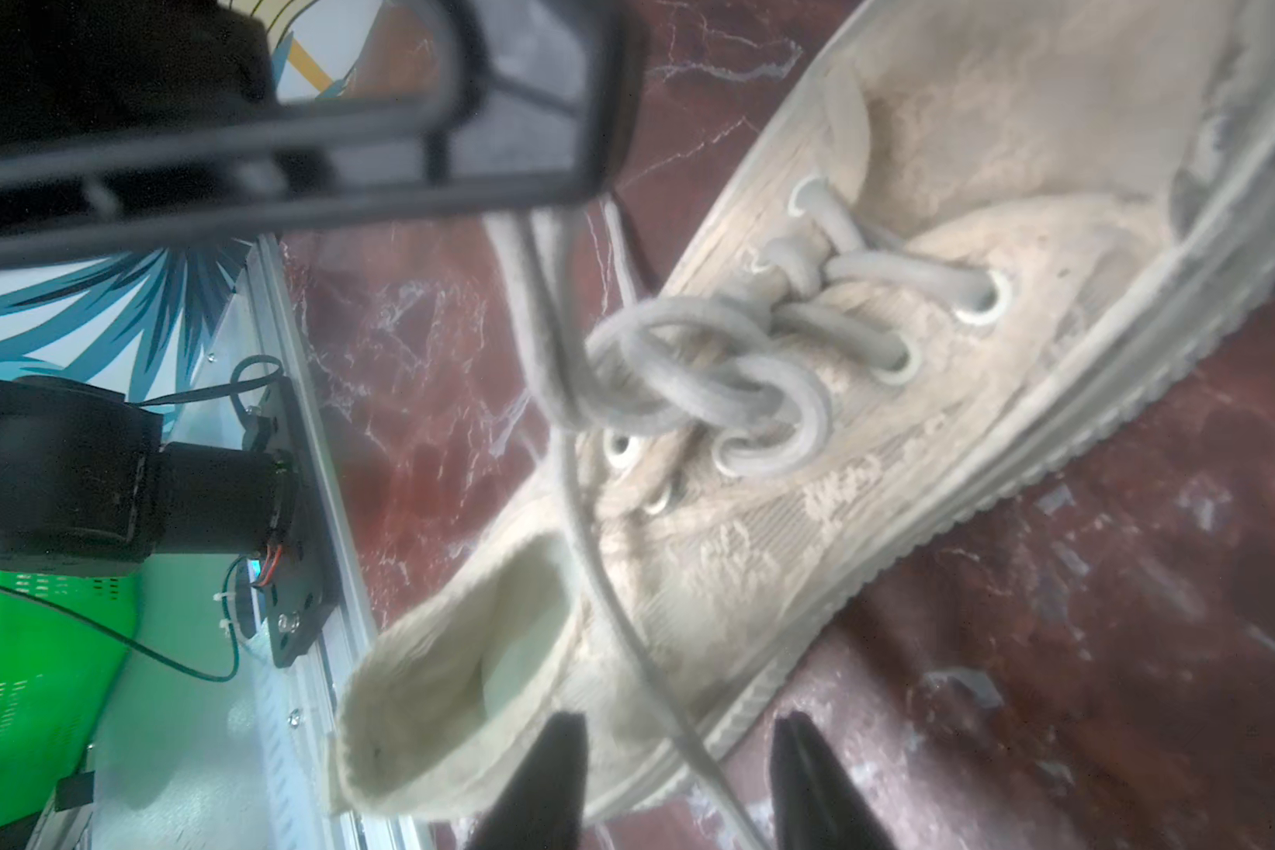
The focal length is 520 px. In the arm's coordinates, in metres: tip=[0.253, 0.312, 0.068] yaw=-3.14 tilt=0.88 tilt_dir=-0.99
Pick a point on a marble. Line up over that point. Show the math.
Marble: pixel (1119, 706)
Where the gripper would land: (724, 716)
Offset right in the picture ≈ 0.069 m
Offset up in the picture ≈ 0.003 m
Picture right, in the arm's axes = (cos(yaw), sin(yaw)) = (cos(-3.14), sin(-3.14)) = (-1.000, -0.002)
Picture up, in the arm's axes = (-sin(yaw), cos(yaw)) = (0.002, -1.000)
Move = offset right × picture right + offset up × picture up = 0.069 × (-1.000, -0.002) + 0.003 × (0.002, -1.000) = (-0.069, -0.003) m
Goal = tip + move = (0.253, 0.312) + (-0.069, -0.003) = (0.184, 0.309) m
Length of the move = √((-0.069)² + (-0.003)²) = 0.069 m
Lined up before moving (within 0.02 m)? 0.069 ≥ 0.02, so no
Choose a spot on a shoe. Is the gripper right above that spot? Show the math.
Shoe: pixel (1041, 175)
Where the gripper would land: (724, 716)
Offset right in the picture ≈ 0.067 m
Offset up in the picture ≈ 0.090 m
Picture right, in the arm's axes = (cos(yaw), sin(yaw)) = (cos(-3.14), sin(-3.14)) = (-1.000, -0.002)
Picture up, in the arm's axes = (-sin(yaw), cos(yaw)) = (0.002, -1.000)
Move = offset right × picture right + offset up × picture up = 0.067 × (-1.000, -0.002) + 0.090 × (0.002, -1.000) = (-0.067, -0.090) m
Goal = tip + move = (0.253, 0.312) + (-0.067, -0.090) = (0.186, 0.222) m
Length of the move = √((-0.067)² + (-0.090)²) = 0.112 m
Lined up (within 0.02 m)? 0.112 ≥ 0.02, so no
